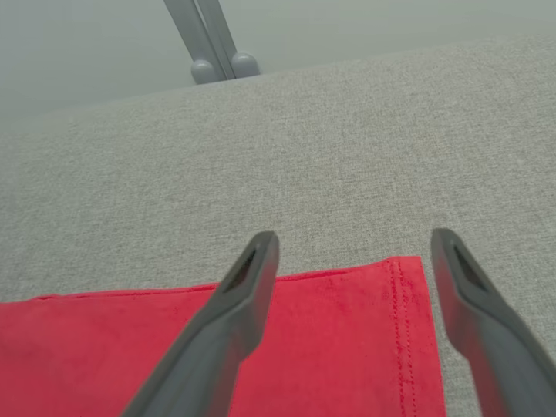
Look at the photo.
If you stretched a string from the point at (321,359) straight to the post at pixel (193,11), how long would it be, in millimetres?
Approx. 566 millimetres
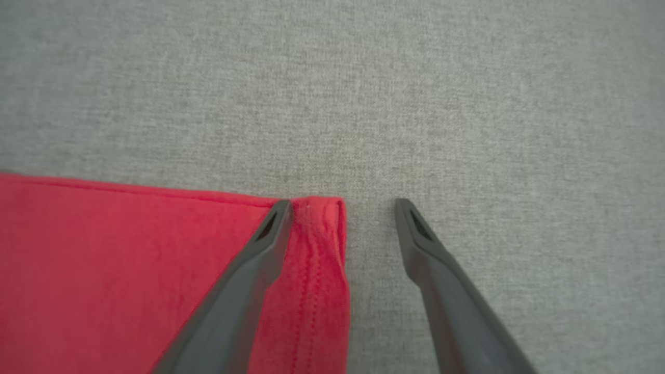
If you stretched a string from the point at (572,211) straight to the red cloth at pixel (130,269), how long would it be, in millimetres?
Approx. 181 millimetres
